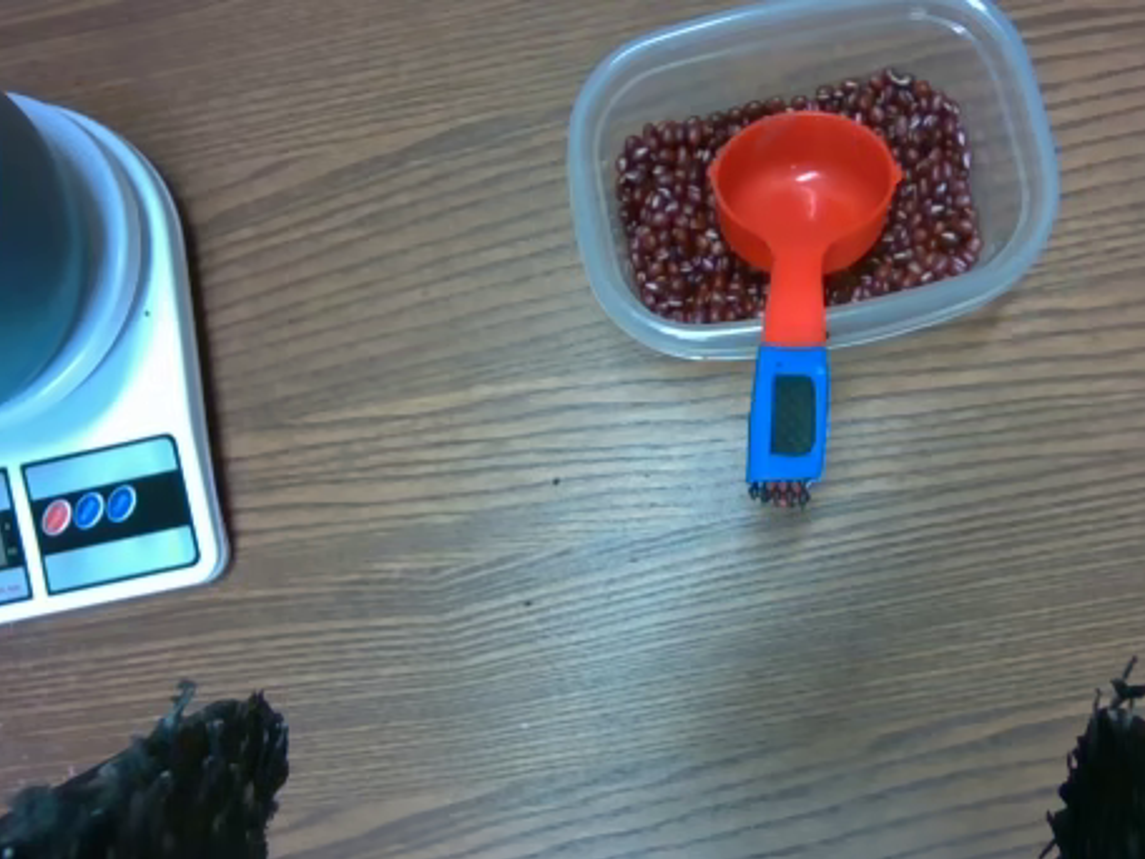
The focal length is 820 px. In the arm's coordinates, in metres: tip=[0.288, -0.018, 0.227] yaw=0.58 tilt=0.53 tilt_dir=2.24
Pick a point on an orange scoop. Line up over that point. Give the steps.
Orange scoop: pixel (804, 172)
Spot straight below the gripper: (715, 595)
Error right in the image: about 0.034 m
Error up in the image: about 0.164 m
Image right, in the arm's axes = (cos(yaw), sin(yaw)) = (cos(0.58), sin(0.58)) = (0.836, 0.548)
Image up, in the arm's axes = (-sin(yaw), cos(yaw)) = (-0.548, 0.836)
Move = error right * image right + error up * image up = 0.034 * (0.836, 0.548) + 0.164 * (-0.548, 0.836) = (-0.061, 0.156) m
New position = tip + move = (0.288, -0.018) + (-0.061, 0.156) = (0.227, 0.138) m
Length of the move = sqrt((-0.061)^2 + 0.156^2) = 0.168 m
Lined up before the move (within 0.02 m)? 0.168 >= 0.02, so no
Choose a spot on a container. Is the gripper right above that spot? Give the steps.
Container: pixel (731, 59)
Spot straight below the gripper: (715, 595)
Error right in the image: about 0.006 m
Error up in the image: about 0.195 m
Image right, in the arm's axes = (cos(yaw), sin(yaw)) = (cos(0.58), sin(0.58)) = (0.836, 0.548)
Image up, in the arm's axes = (-sin(yaw), cos(yaw)) = (-0.548, 0.836)
Move = error right * image right + error up * image up = 0.006 * (0.836, 0.548) + 0.195 * (-0.548, 0.836) = (-0.102, 0.166) m
New position = tip + move = (0.288, -0.018) + (-0.102, 0.166) = (0.186, 0.148) m
Length of the move = sqrt((-0.102)^2 + 0.166^2) = 0.195 m
Lined up (within 0.02 m)? 0.195 >= 0.02, so no
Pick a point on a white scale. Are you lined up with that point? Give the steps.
White scale: pixel (51, 503)
Spot straight below the gripper: (715, 595)
Error right in the image: about -0.274 m
Error up in the image: about 0.035 m
Image right, in the arm's axes = (cos(yaw), sin(yaw)) = (cos(0.58), sin(0.58)) = (0.836, 0.548)
Image up, in the arm's axes = (-sin(yaw), cos(yaw)) = (-0.548, 0.836)
Move = error right * image right + error up * image up = -0.274 * (0.836, 0.548) + 0.035 * (-0.548, 0.836) = (-0.248, -0.121) m
New position = tip + move = (0.288, -0.018) + (-0.248, -0.121) = (0.040, -0.139) m
Length of the move = sqrt((-0.248)^2 + (-0.121)^2) = 0.276 m
Lined up (within 0.02 m)? 0.276 >= 0.02, so no
